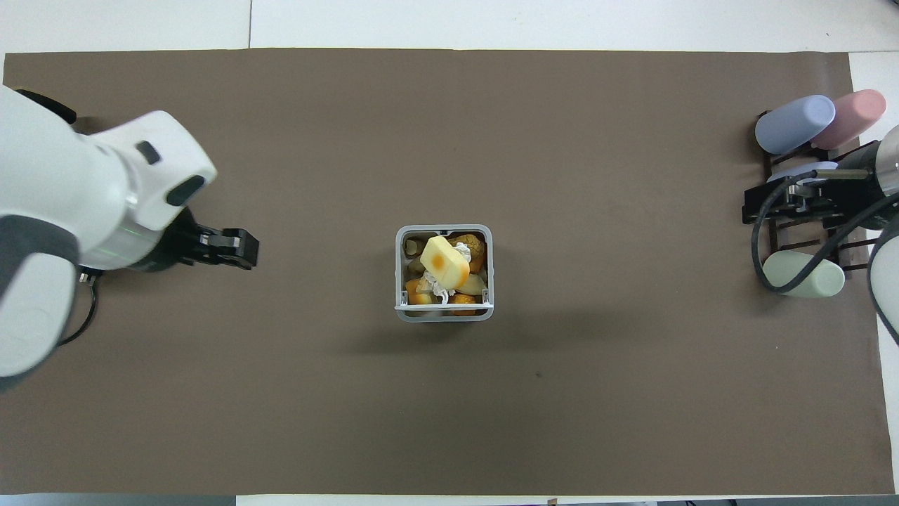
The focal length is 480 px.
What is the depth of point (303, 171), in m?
0.878
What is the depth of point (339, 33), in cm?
91.1
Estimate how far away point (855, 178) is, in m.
0.401
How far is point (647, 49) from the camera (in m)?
0.900
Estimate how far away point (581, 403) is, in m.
0.831
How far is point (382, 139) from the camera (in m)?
0.882
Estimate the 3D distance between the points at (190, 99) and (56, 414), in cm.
59.6
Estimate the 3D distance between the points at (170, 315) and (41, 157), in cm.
65.8
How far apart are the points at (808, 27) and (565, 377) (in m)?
0.805
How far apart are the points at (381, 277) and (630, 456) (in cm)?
52.5
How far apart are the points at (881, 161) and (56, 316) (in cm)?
58.3
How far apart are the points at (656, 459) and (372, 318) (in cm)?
54.1
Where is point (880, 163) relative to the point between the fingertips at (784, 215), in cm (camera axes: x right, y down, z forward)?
-3.0, -3.0, -15.3
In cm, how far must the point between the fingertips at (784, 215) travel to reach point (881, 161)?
17.5
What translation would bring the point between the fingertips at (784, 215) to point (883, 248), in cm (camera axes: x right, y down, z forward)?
-12.0, 4.0, -25.6
